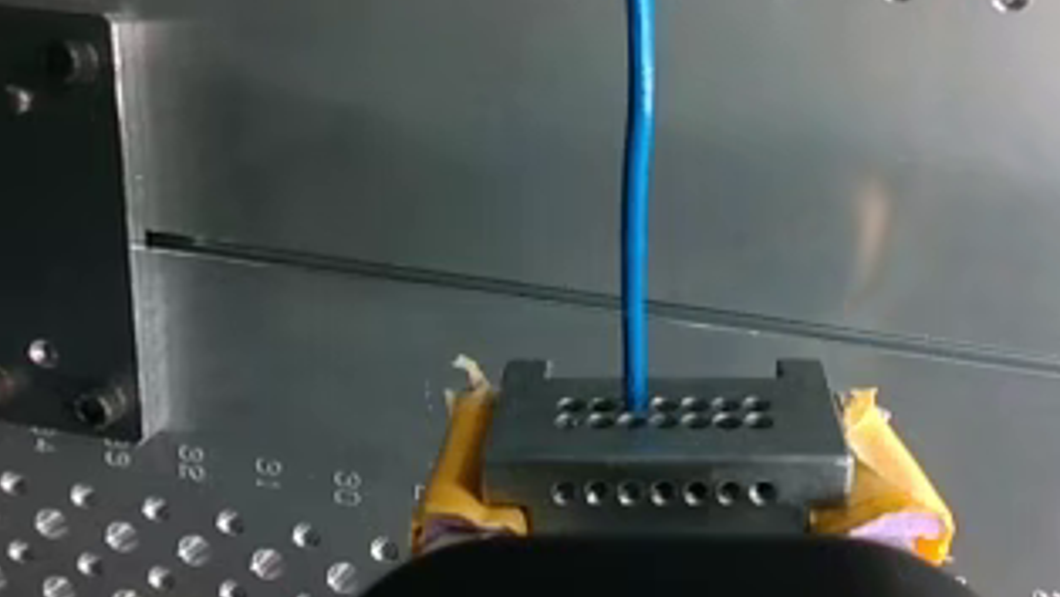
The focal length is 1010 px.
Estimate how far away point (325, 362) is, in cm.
23.3
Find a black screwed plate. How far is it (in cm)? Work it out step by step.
Pixel: (28, 207)
Edges: (11, 8), (43, 425)
Size in the image = √((43 - 11)² + (425 - 8)²) = 418 px
Actual size ≈ 9.7 cm
Distance from the camera = focal length × actual size / size in the image = 1010 × 9.7 / 418 = 23.4 cm
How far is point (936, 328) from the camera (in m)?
0.206
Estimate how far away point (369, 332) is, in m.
0.229
